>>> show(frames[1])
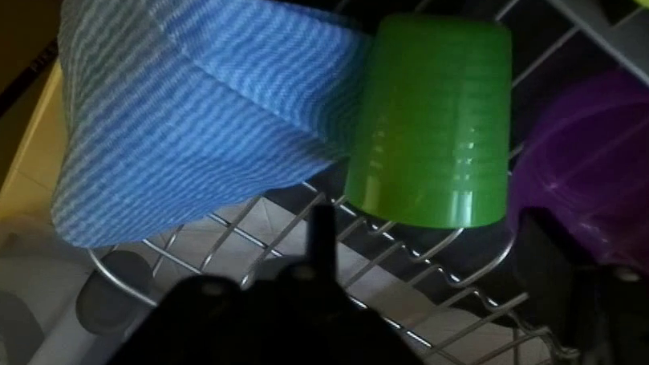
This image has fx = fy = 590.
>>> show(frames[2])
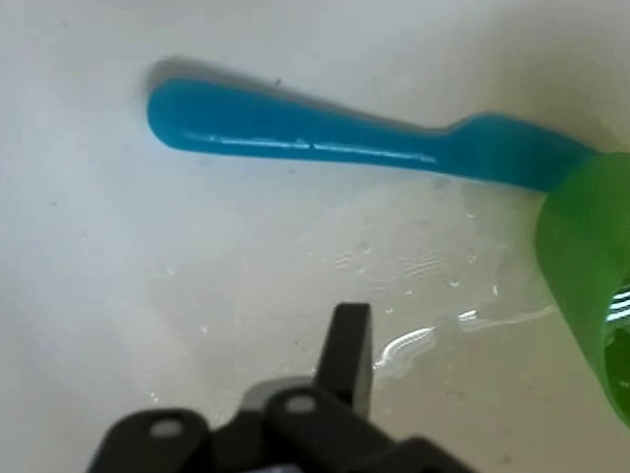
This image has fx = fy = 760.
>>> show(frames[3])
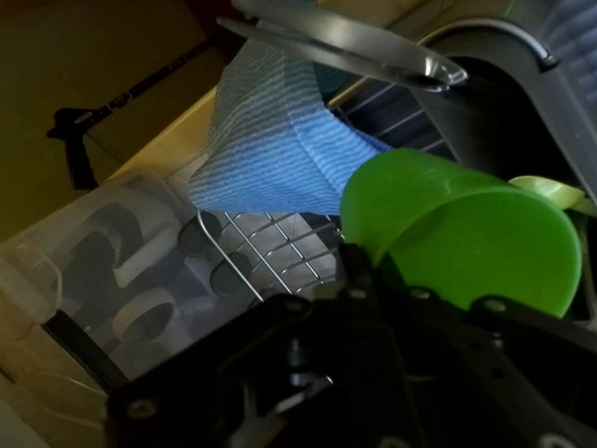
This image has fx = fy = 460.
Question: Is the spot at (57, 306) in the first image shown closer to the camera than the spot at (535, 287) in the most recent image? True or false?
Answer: false

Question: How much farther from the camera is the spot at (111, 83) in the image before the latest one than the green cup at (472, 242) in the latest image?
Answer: 4.9 centimeters

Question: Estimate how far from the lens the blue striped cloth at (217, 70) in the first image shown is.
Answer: ~23.7 centimeters

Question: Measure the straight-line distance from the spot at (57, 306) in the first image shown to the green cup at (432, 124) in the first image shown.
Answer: ~43.0 centimeters

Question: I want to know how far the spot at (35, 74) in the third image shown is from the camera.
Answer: ~114.8 centimeters

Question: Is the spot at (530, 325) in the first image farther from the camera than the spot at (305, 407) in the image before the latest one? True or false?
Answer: true

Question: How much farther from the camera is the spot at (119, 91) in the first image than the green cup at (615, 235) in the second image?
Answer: 6.1 centimeters

